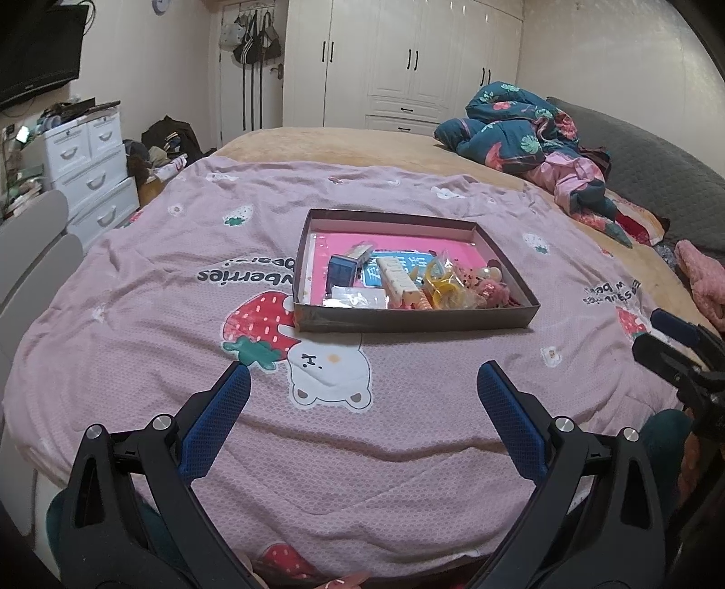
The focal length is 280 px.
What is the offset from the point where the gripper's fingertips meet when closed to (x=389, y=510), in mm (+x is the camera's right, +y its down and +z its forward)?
(21, 129, 27)

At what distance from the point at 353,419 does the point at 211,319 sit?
19.0cm

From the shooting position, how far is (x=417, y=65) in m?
2.007

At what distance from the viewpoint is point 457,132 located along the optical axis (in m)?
1.263

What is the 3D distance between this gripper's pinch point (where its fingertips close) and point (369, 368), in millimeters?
136

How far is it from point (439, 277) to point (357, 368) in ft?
0.515

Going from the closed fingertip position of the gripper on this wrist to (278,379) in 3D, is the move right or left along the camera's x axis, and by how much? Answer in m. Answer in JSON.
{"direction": "left", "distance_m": 0.074}

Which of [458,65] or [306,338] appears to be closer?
[306,338]

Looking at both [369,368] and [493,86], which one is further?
[493,86]

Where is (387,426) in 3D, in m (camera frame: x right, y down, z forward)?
(0.021, 0.115, 0.214)

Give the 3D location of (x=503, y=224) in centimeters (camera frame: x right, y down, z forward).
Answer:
(31.1, -14.2, 54.9)

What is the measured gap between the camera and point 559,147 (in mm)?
920

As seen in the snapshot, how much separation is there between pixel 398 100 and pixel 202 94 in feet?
7.053

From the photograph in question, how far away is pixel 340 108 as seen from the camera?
2257 mm

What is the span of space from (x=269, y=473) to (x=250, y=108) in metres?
3.522

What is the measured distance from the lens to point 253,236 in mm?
408

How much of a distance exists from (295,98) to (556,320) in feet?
8.961

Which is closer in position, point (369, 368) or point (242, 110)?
point (369, 368)

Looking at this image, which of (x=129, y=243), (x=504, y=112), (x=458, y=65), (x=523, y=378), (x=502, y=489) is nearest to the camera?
(x=502, y=489)

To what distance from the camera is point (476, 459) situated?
0.193 meters

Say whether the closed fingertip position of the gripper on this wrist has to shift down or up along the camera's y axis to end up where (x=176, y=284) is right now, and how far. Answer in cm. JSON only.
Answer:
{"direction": "up", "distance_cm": 4.1}

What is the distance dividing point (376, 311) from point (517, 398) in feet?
0.667

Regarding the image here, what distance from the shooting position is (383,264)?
0.336 meters

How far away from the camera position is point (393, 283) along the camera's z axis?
1.025 feet

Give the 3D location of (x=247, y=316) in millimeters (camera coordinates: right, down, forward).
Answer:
(-127, 31, 292)

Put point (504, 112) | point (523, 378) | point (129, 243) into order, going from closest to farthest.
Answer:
point (523, 378)
point (129, 243)
point (504, 112)

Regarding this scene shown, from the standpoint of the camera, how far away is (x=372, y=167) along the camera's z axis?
2.341ft
